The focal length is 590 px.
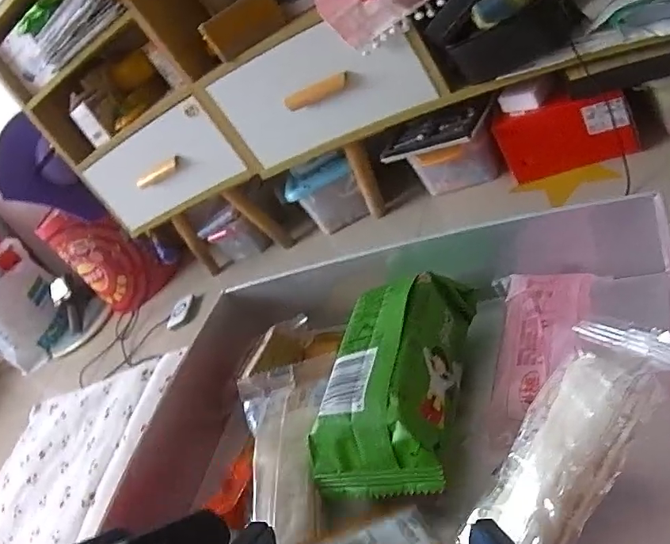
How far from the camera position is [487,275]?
278 millimetres

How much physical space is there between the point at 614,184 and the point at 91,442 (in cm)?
79.4

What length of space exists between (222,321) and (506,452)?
0.198 meters

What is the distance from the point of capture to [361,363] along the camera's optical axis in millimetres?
233

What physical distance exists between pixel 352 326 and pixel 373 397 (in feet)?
0.166

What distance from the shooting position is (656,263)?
9.45 inches

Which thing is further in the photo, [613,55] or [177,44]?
[177,44]

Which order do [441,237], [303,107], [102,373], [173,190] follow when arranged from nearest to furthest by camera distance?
[441,237] < [303,107] < [173,190] < [102,373]

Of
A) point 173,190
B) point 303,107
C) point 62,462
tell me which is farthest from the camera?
point 173,190

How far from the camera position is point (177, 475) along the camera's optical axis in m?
0.288

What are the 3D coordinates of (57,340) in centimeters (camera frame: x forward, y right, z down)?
(167.6, -85.6, 17.6)

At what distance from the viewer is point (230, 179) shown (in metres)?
1.135

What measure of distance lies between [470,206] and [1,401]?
1636 millimetres

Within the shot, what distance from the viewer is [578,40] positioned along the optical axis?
30.88 inches

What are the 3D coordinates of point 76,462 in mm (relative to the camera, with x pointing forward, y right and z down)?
(405, -200, 137)

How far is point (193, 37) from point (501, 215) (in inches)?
25.25

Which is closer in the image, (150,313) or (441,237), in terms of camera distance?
(441,237)

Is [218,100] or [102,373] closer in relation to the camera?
[218,100]

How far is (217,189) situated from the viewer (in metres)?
1.163

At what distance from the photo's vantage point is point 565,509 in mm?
151

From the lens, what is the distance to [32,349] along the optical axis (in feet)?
5.571

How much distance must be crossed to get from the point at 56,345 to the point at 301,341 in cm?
160.4

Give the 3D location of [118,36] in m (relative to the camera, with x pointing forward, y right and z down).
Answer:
(1.039, -0.418, -0.475)
